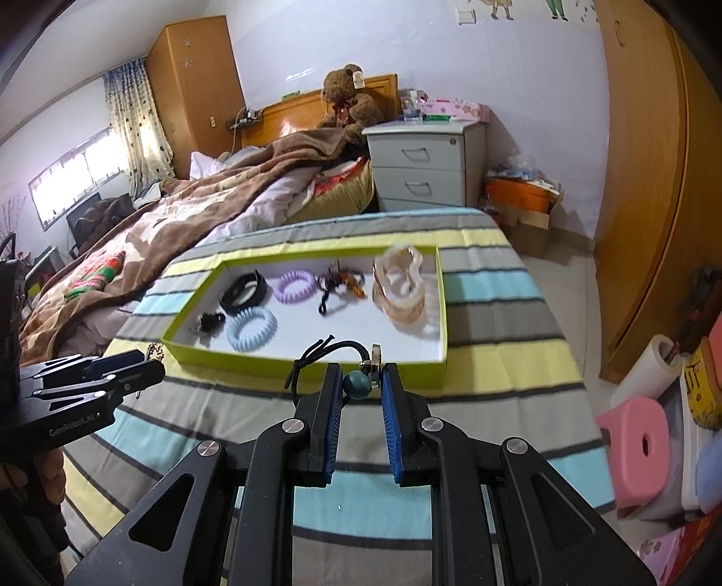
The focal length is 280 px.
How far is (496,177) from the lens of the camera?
39.94 inches

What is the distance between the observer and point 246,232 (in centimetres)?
69.4

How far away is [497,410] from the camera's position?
0.168m

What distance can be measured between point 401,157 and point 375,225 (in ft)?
2.267

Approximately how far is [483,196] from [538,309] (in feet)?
3.283

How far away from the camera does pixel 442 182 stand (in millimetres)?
915

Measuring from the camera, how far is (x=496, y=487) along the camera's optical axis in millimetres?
58

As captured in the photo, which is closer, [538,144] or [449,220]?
[449,220]

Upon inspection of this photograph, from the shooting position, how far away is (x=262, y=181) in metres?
0.865

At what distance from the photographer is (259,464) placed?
0.059 metres

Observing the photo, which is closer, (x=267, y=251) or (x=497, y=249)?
(x=497, y=249)

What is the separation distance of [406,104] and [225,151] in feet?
5.047

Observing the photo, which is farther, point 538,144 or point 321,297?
point 538,144

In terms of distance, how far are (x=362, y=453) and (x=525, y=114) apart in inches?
54.99

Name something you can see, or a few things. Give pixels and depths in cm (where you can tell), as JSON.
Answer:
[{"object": "teal bead", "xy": [356, 385], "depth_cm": 11.5}, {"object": "pink stool", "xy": [636, 446]}]

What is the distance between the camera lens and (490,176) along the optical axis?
41.11 inches

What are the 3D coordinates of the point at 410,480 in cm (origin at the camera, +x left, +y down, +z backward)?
(-1.4, 4.9, -6.4)

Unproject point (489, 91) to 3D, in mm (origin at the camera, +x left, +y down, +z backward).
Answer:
(-599, -970, -890)
